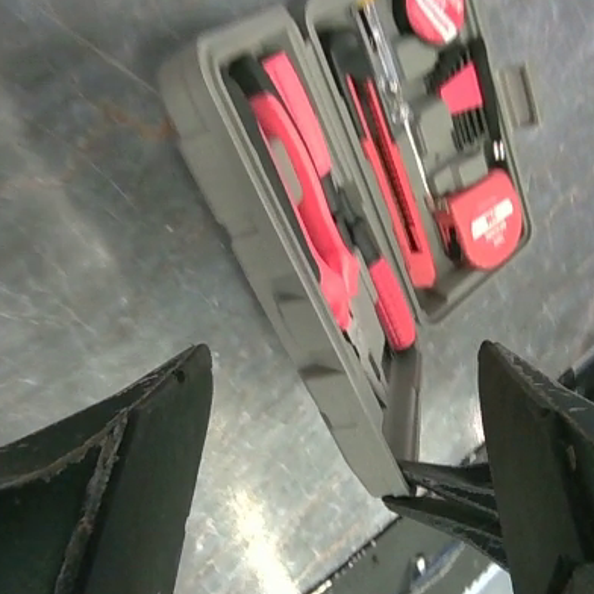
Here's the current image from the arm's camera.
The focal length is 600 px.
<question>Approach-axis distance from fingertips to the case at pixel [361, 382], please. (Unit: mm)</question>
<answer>40 millimeters.</answer>
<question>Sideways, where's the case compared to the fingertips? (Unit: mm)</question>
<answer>6 millimeters to the right.</answer>
